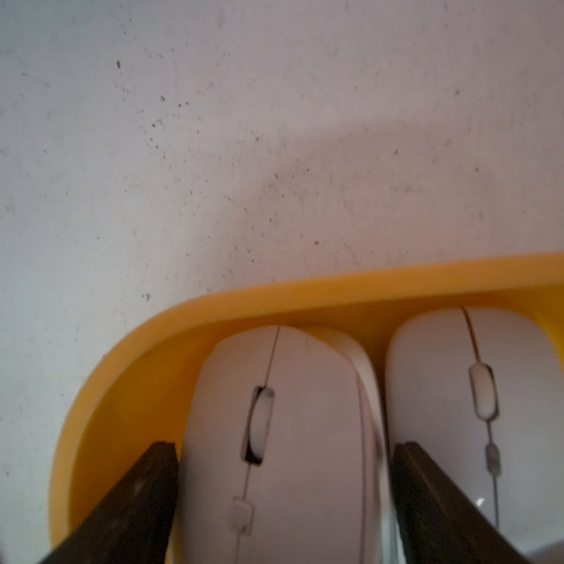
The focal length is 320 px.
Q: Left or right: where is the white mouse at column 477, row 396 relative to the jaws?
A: Pretty sure it's right.
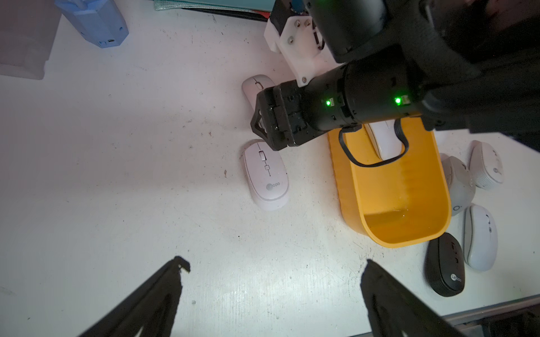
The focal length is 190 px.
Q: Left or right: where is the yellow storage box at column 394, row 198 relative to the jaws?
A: Pretty sure it's right.
